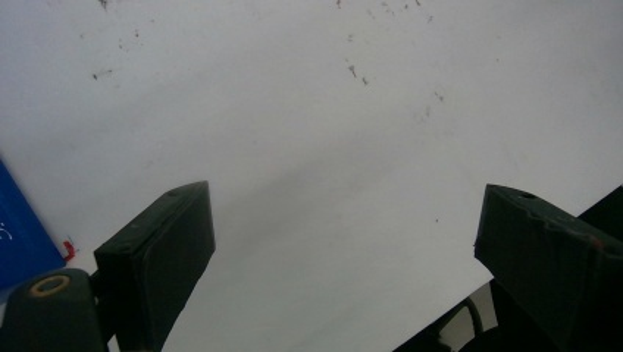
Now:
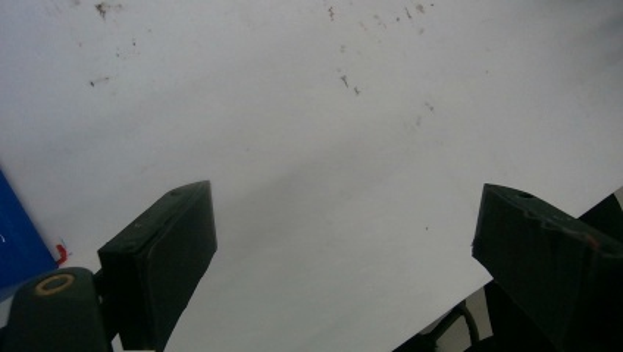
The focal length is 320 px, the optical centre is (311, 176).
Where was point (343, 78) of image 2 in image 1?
[350, 68]
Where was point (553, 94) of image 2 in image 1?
[564, 83]
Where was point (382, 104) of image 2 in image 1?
[391, 95]
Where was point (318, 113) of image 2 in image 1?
[325, 105]
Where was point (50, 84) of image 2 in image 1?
[52, 77]
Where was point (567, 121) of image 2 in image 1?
[579, 110]
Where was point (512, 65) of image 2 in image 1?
[523, 53]
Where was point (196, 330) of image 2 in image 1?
[205, 325]
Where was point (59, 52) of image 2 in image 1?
[60, 44]
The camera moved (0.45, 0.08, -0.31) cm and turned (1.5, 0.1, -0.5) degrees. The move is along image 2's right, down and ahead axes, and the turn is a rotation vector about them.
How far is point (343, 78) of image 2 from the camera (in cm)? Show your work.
Same point in image 1: (350, 68)
Lens distortion: small
Without the rotation = (350, 68) rotated by (-1.5, -0.1, 0.5) degrees = (350, 78)
Disparity in x = 350 − 343 = 7 px, too small to triangulate
Depth by eye ≈ 20.2 cm
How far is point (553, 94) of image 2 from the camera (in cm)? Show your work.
Same point in image 1: (564, 83)
Lens distortion: small
Without the rotation = (564, 83) rotated by (-1.5, -0.1, 0.5) degrees = (562, 94)
Disparity in x = 562 − 553 = 9 px, too small to triangulate
Depth by eye ≈ 23.2 cm
